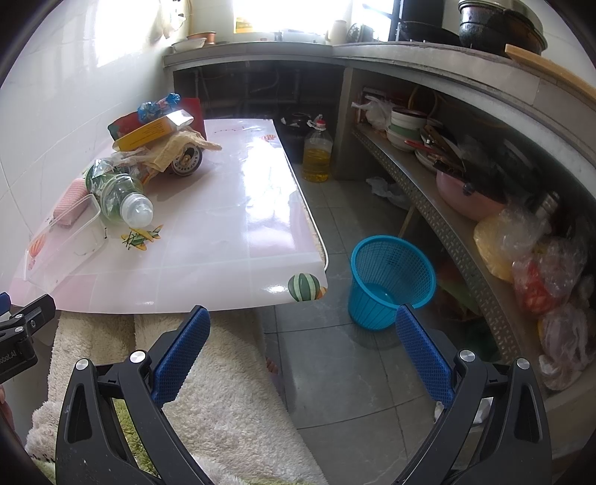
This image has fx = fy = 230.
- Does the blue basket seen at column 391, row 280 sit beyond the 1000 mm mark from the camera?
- nope
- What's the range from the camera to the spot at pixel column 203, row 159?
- 38.4 cm
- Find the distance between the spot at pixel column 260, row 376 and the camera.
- 19.9 cm
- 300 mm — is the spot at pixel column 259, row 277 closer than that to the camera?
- yep
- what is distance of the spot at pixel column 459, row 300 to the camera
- 59.2 cm
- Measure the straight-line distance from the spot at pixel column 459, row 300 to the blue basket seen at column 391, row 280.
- 24.1 cm
